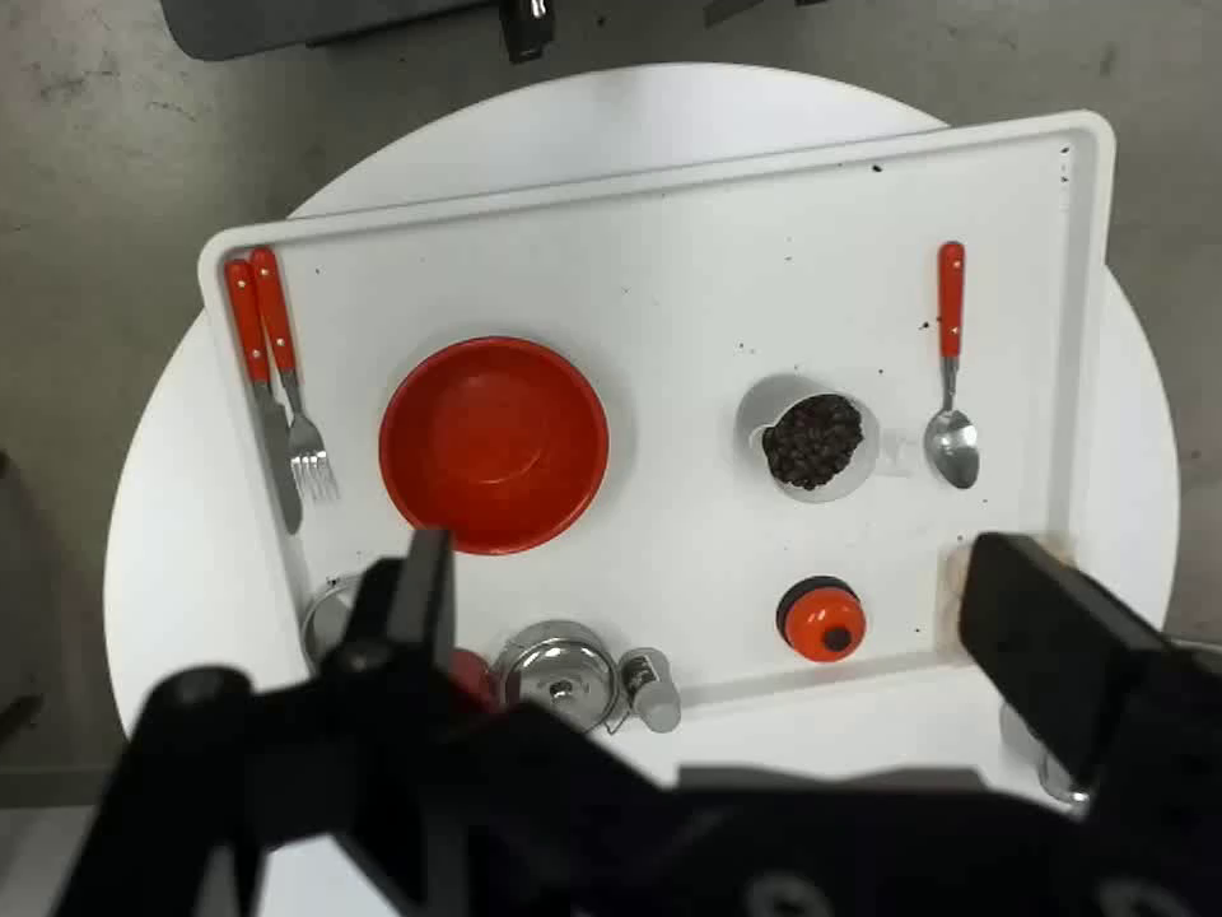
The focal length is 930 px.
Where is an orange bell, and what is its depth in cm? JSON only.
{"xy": [820, 609], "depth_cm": 75.9}
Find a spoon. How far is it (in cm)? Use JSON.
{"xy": [951, 431], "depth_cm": 74.2}
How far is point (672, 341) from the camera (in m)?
0.707
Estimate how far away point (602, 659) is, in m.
0.756
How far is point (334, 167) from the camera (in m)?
1.427
